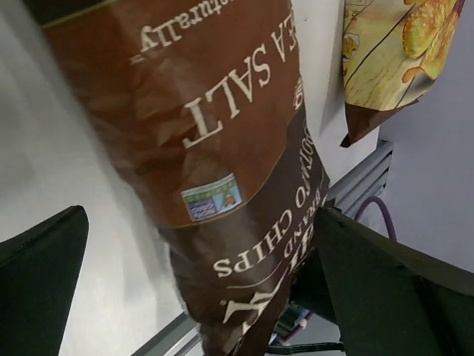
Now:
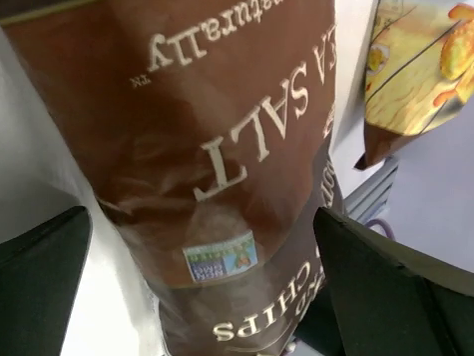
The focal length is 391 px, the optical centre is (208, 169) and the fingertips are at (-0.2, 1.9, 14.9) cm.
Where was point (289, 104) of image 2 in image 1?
[253, 75]
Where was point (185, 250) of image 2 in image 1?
[182, 192]
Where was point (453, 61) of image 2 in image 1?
[414, 41]
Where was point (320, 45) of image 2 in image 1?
[277, 31]
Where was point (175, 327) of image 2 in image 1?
[183, 269]
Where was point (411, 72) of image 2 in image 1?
[379, 54]
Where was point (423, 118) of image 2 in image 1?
[395, 94]
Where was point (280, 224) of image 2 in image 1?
[257, 169]
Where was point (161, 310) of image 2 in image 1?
[171, 257]
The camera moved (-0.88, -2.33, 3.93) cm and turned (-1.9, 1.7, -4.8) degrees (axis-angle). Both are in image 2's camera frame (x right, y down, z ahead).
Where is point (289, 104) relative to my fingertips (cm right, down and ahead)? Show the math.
Same point in image 1: (253, 75)
Lens distortion: small
Without the rotation = (253, 75) rotated by (1.9, -1.7, 4.8) degrees = (250, 65)
Shift in x = 250 - 289 = -39 px
Pixels from centre = 250 - 208 = 42 px
Depth = (focal length * move right - pixels from centre * move ahead) / shift = (391 * (-0.88) - 42 * 3.93) / (-39) = (-344.08 - 165.06) / (-39) = -509.14 / (-39) = 13.1 cm
Right of the camera = (x - centre x) * depth / focal length = (289 - 208) * 13.1 / 391 = 2.7 cm
Down from the camera = (y - centre y) * depth / focal length = (104 - 169) * 13.1 / 391 = -2.2 cm
From the fingertips = (right, down, depth) - fingertips = (2.7, -2.2, 13.1) - (-0.2, 1.9, 14.9) = (2.9, -4.1, -1.8) cm
Between the fingers? no
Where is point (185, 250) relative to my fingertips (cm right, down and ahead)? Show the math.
Same point in image 1: (182, 192)
Lens distortion: small
Without the rotation = (182, 192) rotated by (1.9, -1.7, 4.8) degrees = (169, 176)
Shift in y = 176 - 250 = -74 px
Pixels from centre = 176 - 169 = 7 px
Depth = (focal length * move down - pixels from centre * move ahead) / shift = (391 * (-2.33) - 7 * 3.93) / (-74) = (-911.03 - 27.51) / (-74) = -938.54 / (-74) = 12.7 cm
Right of the camera = (x - centre x) * depth / focal length = (185 - 208) * 12.7 / 391 = -0.7 cm
Down from the camera = (y - centre y) * depth / focal length = (250 - 169) * 12.7 / 391 = 2.6 cm
From the fingertips = (right, down, depth) - fingertips = (-0.7, 2.6, 12.7) - (-0.2, 1.9, 14.9) = (-0.5, 0.7, -2.2) cm
Between the fingers? maybe
